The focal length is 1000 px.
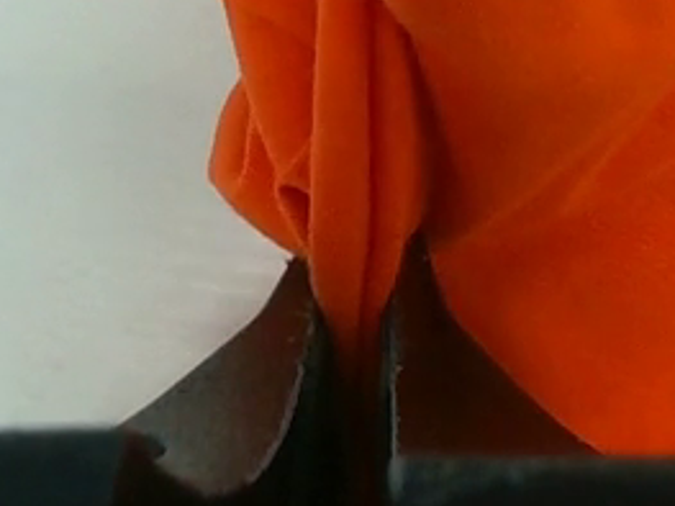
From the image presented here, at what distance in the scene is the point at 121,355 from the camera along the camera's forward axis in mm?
199

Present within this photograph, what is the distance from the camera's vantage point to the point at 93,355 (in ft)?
0.659

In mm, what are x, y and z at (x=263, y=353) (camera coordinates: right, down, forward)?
(-7, 10, 102)

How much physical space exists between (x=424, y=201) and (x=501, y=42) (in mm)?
23

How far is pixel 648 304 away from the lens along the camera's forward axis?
0.153 m

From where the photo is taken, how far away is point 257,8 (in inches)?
5.10

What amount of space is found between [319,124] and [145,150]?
73 millimetres

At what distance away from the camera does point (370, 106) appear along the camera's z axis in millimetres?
121

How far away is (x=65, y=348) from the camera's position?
0.662 ft

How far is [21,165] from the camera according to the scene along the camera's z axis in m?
0.190

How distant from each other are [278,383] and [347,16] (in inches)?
1.80

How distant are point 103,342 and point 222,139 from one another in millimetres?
59

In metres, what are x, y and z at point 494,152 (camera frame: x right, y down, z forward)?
(0.021, -0.013, 0.132)

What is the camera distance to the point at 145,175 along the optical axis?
18.5cm

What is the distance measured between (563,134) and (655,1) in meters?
0.022

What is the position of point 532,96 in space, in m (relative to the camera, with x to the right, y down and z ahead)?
(0.025, -0.020, 0.127)

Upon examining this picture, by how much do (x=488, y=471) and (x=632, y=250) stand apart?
4.85 inches

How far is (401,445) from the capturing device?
79 mm
